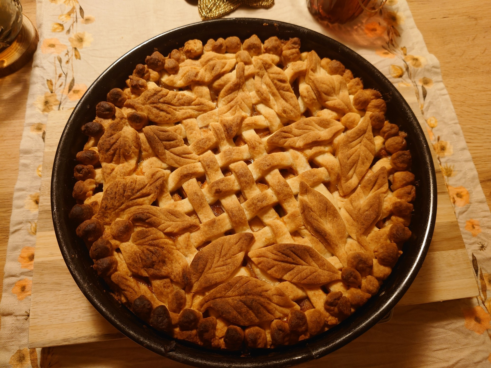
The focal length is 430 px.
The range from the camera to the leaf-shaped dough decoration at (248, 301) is 0.286 m.
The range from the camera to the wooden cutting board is 0.326 m.
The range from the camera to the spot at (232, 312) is 0.286 m.
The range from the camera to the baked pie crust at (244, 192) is 0.317 m.
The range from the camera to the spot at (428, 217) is 0.313 m.
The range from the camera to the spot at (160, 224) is 0.306 m.
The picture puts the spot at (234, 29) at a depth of 0.377 m.
